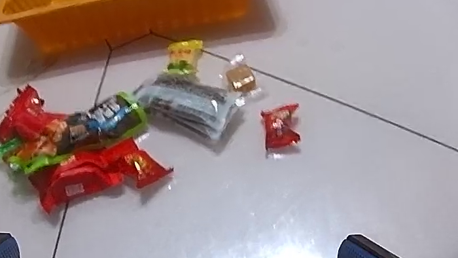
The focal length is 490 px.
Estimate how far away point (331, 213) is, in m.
0.335
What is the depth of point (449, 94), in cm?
38.2
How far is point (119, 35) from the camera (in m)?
0.501
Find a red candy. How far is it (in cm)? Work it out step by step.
Location: (279, 118)
Edge pixels: (279, 106), (284, 146)
Span in the image = √((284 − 279)² + (146 − 106)²) = 40 px
True span ≈ 3.2 cm
Distance from the camera = focal length × true span ÷ span in the image = 490 × 3.2 ÷ 40 = 39.2 cm
